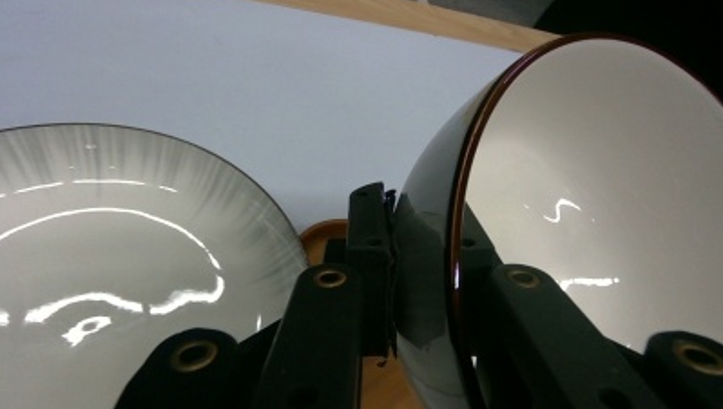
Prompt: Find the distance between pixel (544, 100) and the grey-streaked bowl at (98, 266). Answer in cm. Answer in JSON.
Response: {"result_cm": 20.0}

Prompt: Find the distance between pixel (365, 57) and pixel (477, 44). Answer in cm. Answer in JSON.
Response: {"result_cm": 16.0}

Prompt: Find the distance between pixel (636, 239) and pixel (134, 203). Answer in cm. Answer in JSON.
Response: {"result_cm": 23.3}

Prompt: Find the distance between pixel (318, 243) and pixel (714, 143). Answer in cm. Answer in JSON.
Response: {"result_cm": 17.8}

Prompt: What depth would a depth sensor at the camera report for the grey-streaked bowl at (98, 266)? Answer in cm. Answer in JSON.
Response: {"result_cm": 18.0}

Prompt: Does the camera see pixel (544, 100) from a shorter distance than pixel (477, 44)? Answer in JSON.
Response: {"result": true}

